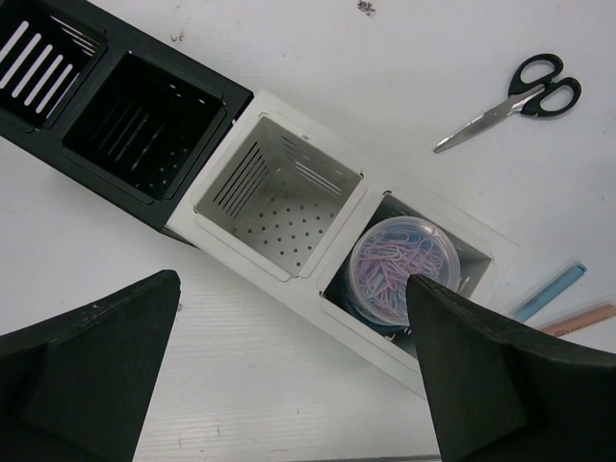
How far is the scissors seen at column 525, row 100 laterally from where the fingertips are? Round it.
Right 22 centimetres.
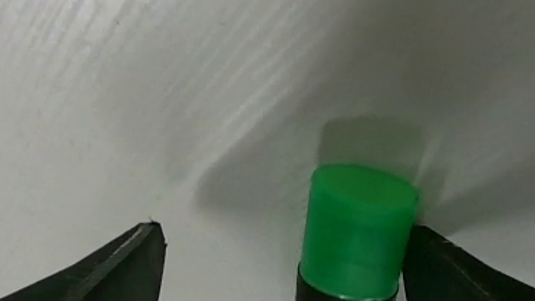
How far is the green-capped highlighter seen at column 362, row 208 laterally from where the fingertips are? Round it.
Right 2 centimetres.
